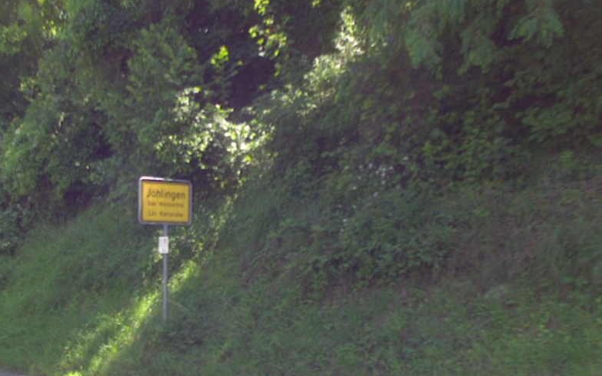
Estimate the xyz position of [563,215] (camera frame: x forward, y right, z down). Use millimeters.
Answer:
(9593, 3014, 350)

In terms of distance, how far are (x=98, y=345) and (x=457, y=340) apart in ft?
20.2

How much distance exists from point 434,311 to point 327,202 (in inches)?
136

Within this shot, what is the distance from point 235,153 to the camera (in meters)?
14.4

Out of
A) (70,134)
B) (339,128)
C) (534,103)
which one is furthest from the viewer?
(70,134)

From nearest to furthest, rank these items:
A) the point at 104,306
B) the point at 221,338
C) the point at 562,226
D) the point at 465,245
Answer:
1. the point at 562,226
2. the point at 465,245
3. the point at 221,338
4. the point at 104,306

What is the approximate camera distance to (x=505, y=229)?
400 inches

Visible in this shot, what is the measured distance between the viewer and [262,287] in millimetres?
11926

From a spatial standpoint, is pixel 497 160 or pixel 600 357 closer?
pixel 600 357

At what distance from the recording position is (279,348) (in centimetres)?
1020

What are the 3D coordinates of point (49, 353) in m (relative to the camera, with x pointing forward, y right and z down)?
(12.87, -4.41, 2.80)

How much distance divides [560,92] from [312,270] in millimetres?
4130

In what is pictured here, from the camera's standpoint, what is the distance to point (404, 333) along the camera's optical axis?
9.40 m

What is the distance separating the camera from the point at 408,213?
10.7 m

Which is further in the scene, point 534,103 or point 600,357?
point 534,103

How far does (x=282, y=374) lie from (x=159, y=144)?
685 centimetres

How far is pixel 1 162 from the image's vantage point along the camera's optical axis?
2117 centimetres

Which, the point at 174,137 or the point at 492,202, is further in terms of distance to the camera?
the point at 174,137

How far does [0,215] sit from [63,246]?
3.04m

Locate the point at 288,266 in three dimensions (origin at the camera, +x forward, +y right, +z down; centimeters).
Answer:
(1173, -20, 116)

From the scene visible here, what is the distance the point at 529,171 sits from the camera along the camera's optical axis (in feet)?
36.8

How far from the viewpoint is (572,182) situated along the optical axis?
1026cm

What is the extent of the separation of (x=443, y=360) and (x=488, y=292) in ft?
3.89
